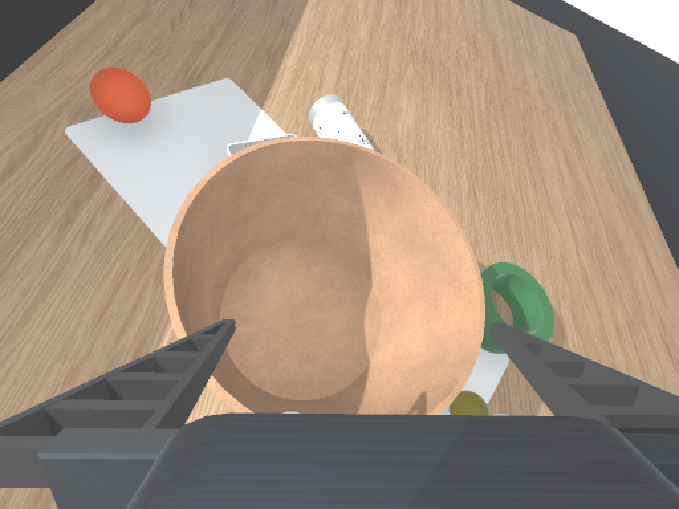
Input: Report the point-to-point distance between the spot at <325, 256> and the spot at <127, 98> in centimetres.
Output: 27.5
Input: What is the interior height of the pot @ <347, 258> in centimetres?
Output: 13.7
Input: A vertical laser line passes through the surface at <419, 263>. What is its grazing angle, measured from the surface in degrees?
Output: 6
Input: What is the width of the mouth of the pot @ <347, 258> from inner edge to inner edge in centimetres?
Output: 21.8
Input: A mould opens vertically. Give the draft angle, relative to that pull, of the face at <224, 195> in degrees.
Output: 2
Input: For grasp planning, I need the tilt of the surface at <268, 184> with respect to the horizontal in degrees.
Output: 86
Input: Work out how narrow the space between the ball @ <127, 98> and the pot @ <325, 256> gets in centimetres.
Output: 18.7
